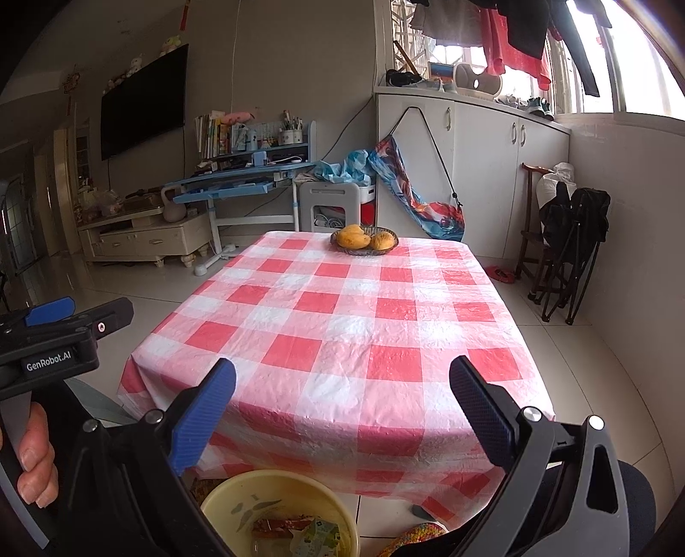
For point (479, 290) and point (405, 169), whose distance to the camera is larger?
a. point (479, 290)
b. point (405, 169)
b
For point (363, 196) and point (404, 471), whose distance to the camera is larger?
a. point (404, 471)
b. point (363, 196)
b
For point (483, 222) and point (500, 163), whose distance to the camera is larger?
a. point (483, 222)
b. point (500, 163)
a
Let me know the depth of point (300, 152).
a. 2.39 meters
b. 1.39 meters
b
